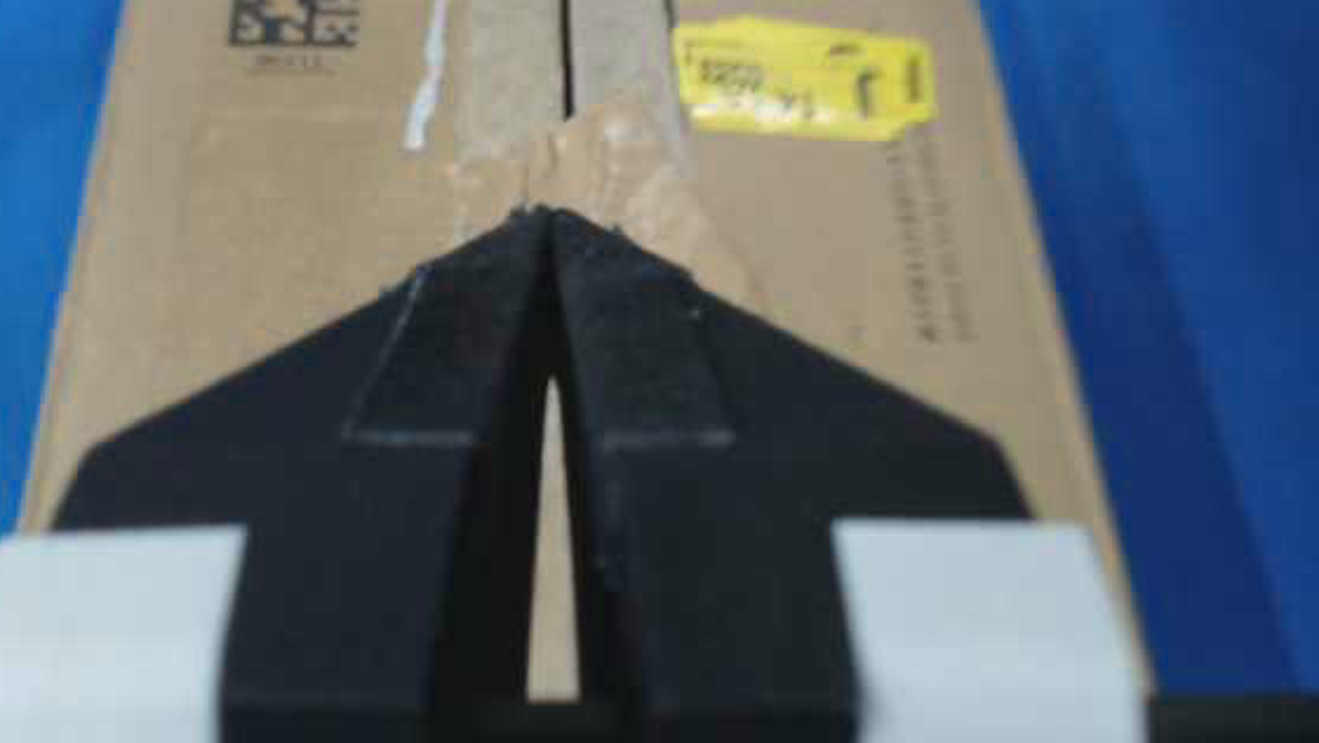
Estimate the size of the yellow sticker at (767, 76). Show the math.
Actual span ≈ 6.1 cm
Endpoints: (677, 69), (933, 89)
Apparent span = √((933 − 677)² + (89 − 69)²) = 257 px
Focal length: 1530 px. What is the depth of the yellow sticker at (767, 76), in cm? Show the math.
Distance from the camera = focal length × actual span ÷ apparent span = 1530 × 6.1 ÷ 257 = 36.3 cm
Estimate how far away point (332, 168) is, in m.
0.331
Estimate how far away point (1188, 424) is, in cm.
42.9
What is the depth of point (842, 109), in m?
0.350
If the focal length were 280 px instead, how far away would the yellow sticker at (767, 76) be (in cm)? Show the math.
Distance from the camera = focal length × actual span ÷ apparent span = 280 × 6.1 ÷ 257 = 6.6 cm
